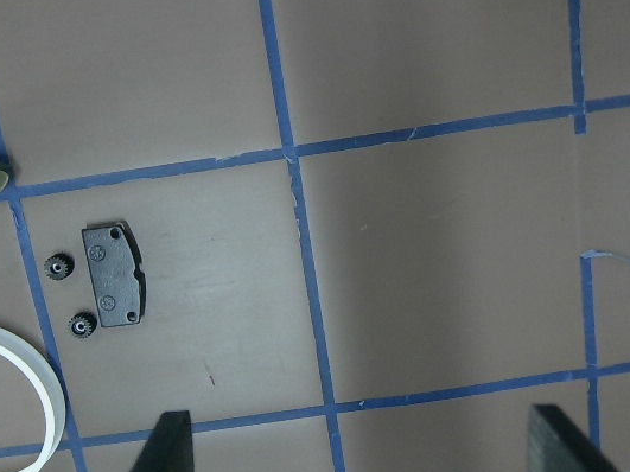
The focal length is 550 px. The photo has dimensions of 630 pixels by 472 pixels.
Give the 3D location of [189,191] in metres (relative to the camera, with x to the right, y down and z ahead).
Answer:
(-0.107, -0.038, 0.468)

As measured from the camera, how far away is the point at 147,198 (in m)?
0.469

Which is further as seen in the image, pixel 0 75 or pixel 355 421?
pixel 355 421

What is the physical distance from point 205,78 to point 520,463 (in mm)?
452

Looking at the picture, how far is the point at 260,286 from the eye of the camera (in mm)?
487

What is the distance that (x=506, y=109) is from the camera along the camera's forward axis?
1.489 feet

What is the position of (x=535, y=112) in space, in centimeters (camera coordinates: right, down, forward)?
(18.3, -10.3, 45.4)

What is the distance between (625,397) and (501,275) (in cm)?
17.0

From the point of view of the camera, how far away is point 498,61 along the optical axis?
0.445 m

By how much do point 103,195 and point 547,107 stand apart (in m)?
0.380

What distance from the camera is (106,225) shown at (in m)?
0.472

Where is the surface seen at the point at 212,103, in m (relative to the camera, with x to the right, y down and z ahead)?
(-0.084, -0.109, 0.452)

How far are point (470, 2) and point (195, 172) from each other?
0.263 metres

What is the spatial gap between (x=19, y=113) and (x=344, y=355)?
1.138ft

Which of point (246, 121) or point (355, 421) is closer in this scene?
point (246, 121)

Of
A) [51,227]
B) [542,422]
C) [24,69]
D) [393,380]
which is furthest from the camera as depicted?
[393,380]

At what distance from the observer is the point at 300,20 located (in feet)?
1.437

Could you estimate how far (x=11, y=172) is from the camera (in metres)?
0.463

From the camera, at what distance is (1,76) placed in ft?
1.463

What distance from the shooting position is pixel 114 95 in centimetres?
45.0

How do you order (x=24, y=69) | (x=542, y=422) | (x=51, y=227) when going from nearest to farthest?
(x=542, y=422) < (x=24, y=69) < (x=51, y=227)

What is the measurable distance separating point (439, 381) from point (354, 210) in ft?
0.584
